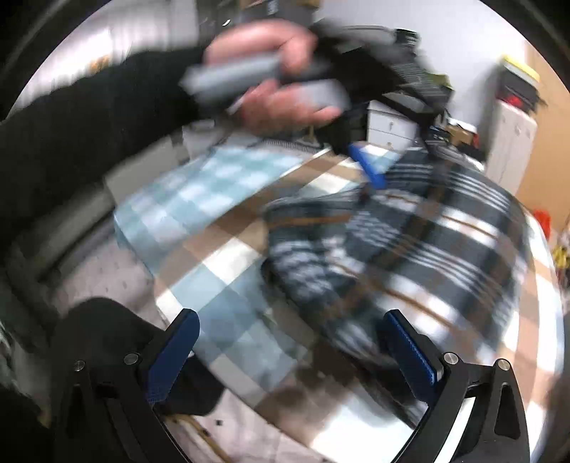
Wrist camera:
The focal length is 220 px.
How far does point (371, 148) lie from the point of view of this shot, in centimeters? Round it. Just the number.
54
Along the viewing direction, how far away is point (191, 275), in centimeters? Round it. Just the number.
27
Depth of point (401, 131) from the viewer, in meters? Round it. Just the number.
1.13
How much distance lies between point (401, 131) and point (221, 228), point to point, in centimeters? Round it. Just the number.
131
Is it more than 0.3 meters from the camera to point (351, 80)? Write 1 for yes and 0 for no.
0
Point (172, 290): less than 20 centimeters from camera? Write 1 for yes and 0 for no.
0
